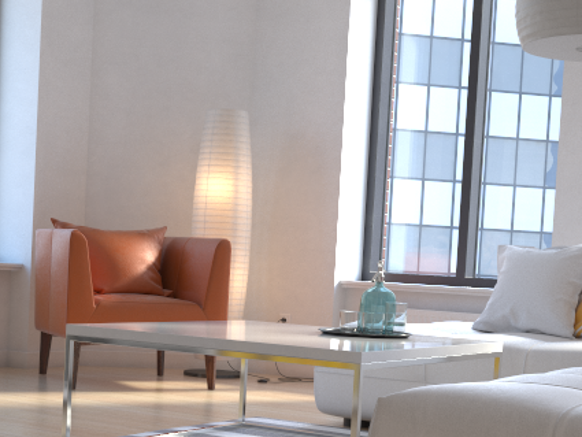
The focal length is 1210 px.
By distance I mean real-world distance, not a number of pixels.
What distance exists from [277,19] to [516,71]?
1.47 metres

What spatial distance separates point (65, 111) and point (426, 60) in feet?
7.19

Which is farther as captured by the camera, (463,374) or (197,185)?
(197,185)

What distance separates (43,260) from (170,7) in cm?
193

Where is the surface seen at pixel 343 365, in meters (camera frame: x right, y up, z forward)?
(0.15, -0.41, 3.42)

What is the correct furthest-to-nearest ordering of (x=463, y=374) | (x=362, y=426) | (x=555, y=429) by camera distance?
(x=362, y=426)
(x=463, y=374)
(x=555, y=429)

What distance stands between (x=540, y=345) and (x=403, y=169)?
9.63ft

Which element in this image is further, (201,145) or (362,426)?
(201,145)

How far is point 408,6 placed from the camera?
24.9 feet

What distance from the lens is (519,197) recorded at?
7.15 meters

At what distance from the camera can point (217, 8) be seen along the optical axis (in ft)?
24.7

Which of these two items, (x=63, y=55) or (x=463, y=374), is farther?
(x=63, y=55)

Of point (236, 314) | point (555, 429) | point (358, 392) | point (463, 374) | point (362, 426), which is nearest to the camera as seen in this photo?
point (555, 429)

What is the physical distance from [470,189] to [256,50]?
1577mm

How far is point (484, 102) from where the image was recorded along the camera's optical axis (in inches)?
287

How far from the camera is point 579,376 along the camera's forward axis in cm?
309

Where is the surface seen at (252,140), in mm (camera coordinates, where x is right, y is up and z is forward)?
(-238, 476, 7559)

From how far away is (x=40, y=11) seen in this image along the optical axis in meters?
6.97

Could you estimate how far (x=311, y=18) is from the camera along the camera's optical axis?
739cm

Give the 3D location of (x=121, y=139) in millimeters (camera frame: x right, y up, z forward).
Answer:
(-1025, 475, 7375)

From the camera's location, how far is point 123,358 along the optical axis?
24.0ft

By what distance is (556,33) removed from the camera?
4048 mm

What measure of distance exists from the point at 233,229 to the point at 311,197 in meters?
0.59
